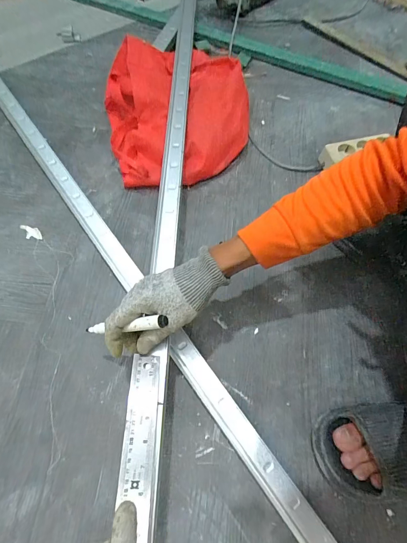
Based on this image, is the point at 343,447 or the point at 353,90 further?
the point at 353,90

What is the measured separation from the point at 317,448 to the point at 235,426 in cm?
11.8

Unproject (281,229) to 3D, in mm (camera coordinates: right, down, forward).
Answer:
(97, -53, 390)

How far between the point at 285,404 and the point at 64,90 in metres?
0.856

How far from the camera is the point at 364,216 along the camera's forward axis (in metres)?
0.384

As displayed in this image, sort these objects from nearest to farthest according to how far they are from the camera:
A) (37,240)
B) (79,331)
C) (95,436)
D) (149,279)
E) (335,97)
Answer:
(149,279) → (95,436) → (79,331) → (37,240) → (335,97)

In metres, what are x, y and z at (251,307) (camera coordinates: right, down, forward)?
(0.084, 0.062, 0.544)

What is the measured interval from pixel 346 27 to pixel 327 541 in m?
1.193

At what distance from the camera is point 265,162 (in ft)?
2.259

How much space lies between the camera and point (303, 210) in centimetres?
38.9

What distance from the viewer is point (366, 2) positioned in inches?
36.86

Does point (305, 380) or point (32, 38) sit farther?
point (32, 38)

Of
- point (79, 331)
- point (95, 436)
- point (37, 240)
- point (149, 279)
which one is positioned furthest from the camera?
point (37, 240)

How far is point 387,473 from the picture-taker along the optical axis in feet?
1.315

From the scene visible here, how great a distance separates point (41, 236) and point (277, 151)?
1.739 ft

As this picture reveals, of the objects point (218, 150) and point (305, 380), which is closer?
point (305, 380)

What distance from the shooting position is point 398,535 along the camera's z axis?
0.418m

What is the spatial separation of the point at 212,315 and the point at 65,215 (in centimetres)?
34.6

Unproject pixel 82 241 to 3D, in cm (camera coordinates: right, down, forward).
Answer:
(-22.7, -5.7, 58.5)

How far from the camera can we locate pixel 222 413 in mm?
454

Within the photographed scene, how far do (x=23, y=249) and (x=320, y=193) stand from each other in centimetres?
51.8

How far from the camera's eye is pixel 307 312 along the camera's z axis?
545 mm

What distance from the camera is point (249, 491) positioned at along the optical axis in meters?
0.431
